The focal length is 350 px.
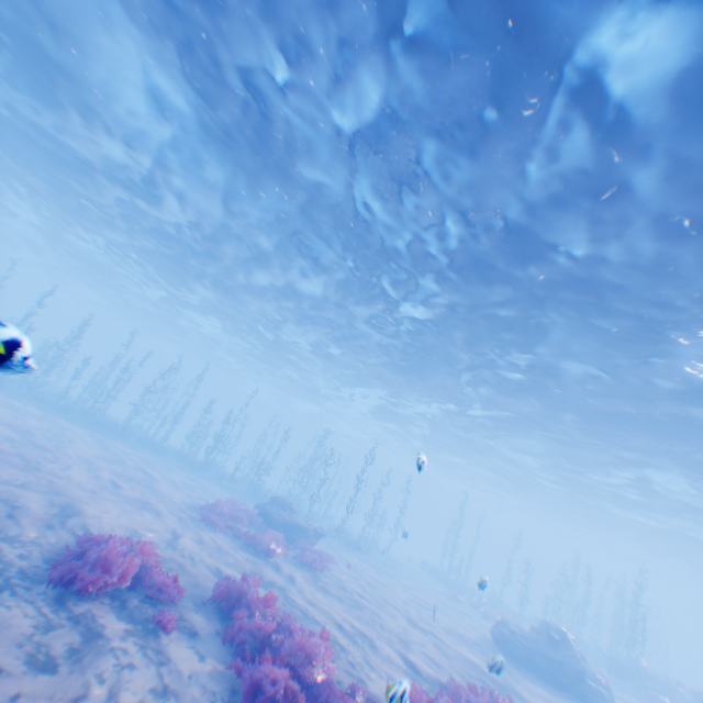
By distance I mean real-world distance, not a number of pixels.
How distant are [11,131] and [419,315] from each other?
24.5 m

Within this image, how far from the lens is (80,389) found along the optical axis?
6125cm

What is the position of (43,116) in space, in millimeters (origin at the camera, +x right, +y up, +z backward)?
(-14765, 11238, -16844)

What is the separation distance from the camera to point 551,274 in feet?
40.1

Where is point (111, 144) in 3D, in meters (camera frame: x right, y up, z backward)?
(-11.23, 9.69, -16.45)

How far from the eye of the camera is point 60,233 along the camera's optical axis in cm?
3155

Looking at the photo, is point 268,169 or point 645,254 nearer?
point 645,254

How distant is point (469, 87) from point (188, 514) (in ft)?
56.6

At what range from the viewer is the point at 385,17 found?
7863mm

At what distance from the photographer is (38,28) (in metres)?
12.2

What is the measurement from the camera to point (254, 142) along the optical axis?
41.6 ft

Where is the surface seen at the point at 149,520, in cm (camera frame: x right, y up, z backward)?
(-664, -556, -1159)

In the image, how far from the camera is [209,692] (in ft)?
17.3

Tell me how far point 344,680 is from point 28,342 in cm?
880

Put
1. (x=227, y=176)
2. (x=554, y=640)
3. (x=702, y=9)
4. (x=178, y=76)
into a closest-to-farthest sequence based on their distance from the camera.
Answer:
(x=702, y=9), (x=178, y=76), (x=227, y=176), (x=554, y=640)

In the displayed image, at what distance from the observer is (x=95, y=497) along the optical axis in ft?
37.0

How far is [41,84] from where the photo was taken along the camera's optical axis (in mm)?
14805

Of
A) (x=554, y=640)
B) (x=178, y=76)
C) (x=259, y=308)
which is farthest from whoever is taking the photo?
(x=259, y=308)

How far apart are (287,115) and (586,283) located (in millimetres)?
11302

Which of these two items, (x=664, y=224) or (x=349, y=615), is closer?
(x=664, y=224)

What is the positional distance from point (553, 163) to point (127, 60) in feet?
45.8

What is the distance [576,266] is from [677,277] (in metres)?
2.59
